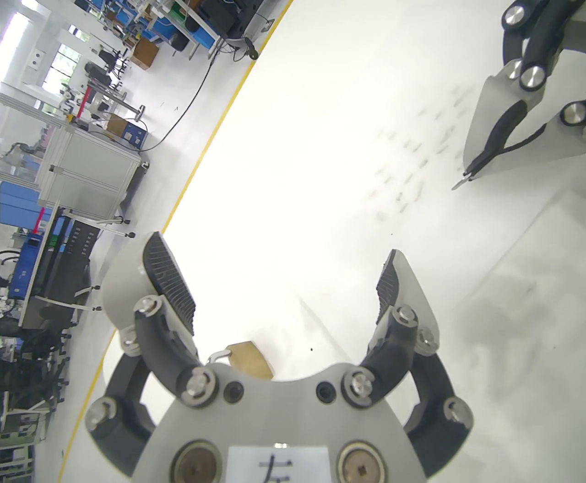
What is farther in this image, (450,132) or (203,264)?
(203,264)

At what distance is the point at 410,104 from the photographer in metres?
0.193

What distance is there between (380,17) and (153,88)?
501.5 cm

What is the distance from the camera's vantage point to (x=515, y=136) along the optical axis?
142 millimetres

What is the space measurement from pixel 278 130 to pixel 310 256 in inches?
7.14

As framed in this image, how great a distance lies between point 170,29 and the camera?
11.125 feet

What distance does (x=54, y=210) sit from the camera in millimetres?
2029

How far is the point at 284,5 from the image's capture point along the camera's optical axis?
172.2 cm

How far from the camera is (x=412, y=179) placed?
0.589 feet

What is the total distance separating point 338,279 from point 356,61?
0.245m

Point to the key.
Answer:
(458,184)

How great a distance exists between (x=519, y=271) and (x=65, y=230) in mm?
3231

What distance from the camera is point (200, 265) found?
1.065ft

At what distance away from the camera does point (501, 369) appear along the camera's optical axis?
126mm

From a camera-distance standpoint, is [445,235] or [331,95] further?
[331,95]

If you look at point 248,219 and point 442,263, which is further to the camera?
point 248,219

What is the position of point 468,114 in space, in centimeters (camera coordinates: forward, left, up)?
(16.5, -14.7, 10.2)

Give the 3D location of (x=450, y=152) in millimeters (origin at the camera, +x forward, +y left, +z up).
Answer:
(167, -131, 71)
